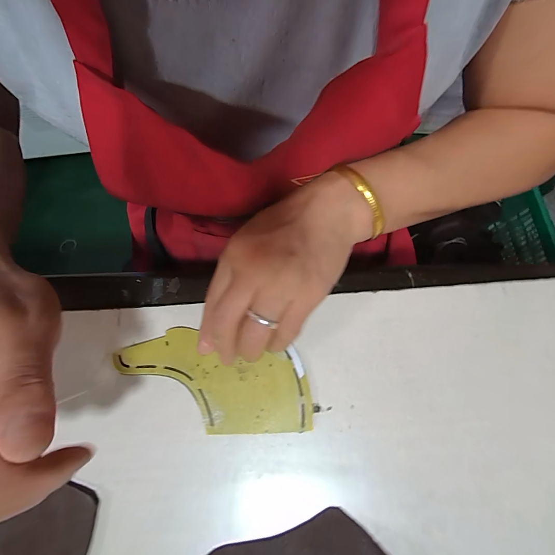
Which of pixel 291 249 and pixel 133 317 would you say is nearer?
pixel 291 249

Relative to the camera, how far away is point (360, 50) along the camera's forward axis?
0.15 meters

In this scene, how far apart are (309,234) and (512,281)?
7.46 inches

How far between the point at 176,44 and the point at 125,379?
0.22m

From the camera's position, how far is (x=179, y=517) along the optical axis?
8.12 inches

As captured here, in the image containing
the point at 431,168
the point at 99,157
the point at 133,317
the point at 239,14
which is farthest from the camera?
the point at 133,317

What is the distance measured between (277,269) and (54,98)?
0.560ft

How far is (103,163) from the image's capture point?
19.0 centimetres

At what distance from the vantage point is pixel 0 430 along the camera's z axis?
0.366 feet

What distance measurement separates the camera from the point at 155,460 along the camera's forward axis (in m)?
0.22

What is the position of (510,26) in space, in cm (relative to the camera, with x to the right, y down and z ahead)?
(14.1, -15.2, 18.1)

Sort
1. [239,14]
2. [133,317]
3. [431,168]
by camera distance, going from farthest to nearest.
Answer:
[133,317] > [431,168] > [239,14]

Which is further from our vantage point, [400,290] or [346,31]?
[400,290]

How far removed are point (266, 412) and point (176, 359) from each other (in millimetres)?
80

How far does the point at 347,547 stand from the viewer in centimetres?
19.9

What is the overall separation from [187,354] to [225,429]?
6.2cm

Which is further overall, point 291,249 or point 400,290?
point 400,290

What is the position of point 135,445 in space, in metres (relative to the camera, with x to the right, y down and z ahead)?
(-0.103, 0.122, 0.217)

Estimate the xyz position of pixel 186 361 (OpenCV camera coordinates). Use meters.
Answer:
(-0.070, 0.064, 0.230)

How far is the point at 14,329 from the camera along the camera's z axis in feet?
0.43

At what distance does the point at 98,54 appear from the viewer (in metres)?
0.15

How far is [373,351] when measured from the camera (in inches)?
9.31

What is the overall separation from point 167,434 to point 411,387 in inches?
7.36
